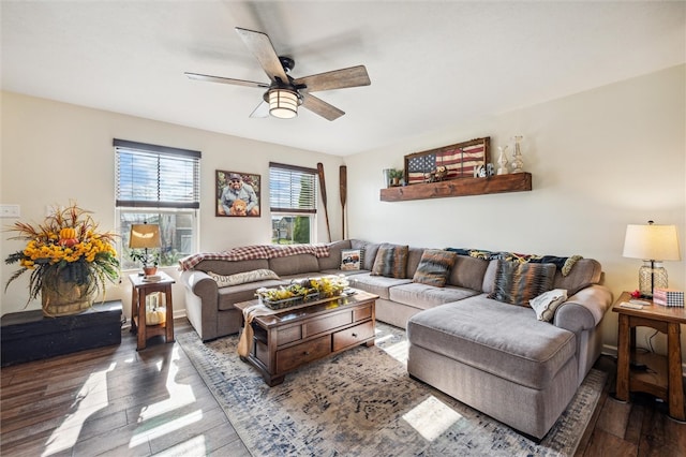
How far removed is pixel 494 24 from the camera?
183cm

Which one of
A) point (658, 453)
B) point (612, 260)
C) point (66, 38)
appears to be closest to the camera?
point (658, 453)

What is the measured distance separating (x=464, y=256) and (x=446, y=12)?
8.35 feet

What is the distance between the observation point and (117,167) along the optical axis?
3354 mm

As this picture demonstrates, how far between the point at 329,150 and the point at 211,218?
2.28 metres

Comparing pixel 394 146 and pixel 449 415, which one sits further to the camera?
pixel 394 146

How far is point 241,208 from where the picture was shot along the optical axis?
4.23 metres

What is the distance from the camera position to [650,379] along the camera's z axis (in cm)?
197

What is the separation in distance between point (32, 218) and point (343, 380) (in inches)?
136

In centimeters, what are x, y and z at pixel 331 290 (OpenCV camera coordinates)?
(-11, 59, 273)

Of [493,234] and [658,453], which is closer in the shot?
[658,453]

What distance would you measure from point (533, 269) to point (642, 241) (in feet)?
2.41

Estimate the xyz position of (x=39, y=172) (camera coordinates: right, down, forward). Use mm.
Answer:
(-3109, -576, 2938)

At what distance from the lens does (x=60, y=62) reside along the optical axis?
89.4 inches

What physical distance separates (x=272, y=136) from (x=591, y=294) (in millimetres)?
4003

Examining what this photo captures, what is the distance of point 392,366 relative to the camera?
8.03 ft

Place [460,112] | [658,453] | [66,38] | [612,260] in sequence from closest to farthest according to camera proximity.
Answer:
[658,453] < [66,38] < [612,260] < [460,112]

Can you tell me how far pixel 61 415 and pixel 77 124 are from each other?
2.84 m

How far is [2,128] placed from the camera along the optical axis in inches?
109

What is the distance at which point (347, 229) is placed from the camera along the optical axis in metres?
5.49

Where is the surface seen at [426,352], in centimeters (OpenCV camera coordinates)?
(62, 93, 215)

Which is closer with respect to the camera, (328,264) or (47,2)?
(47,2)

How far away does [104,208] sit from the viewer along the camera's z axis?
3262mm
